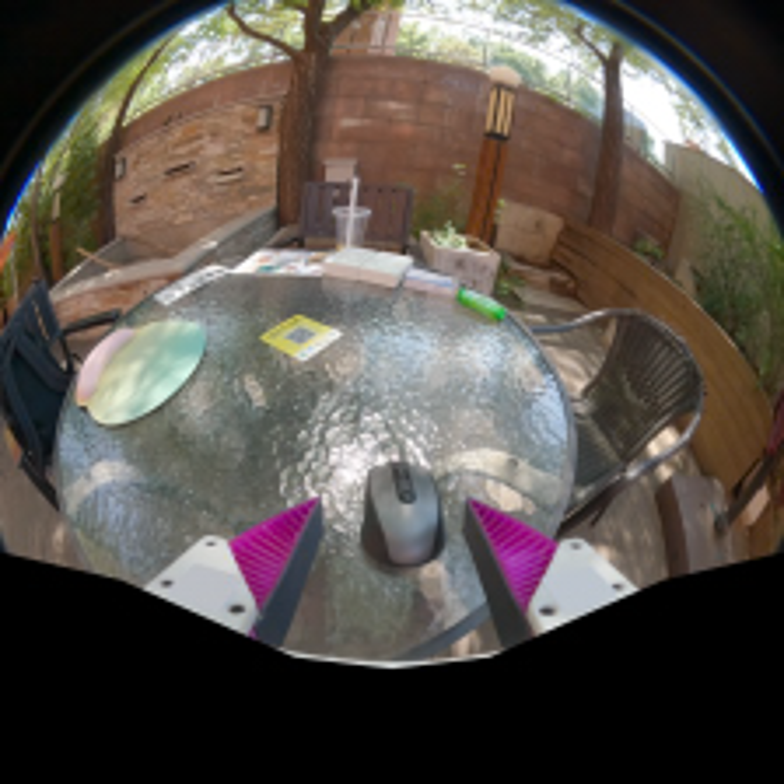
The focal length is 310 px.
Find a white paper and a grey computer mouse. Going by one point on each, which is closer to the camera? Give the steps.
White paper: at (365, 267), depth: about 54.9 cm
Grey computer mouse: at (404, 512), depth: about 20.1 cm
Compare the depths: 20.1 < 54.9
Closer: grey computer mouse
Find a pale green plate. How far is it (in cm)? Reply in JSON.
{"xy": [145, 369], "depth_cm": 31.6}
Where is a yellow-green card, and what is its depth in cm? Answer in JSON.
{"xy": [302, 337], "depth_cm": 40.3}
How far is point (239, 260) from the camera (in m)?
0.612
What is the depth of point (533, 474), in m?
0.283
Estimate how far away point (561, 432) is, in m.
0.331
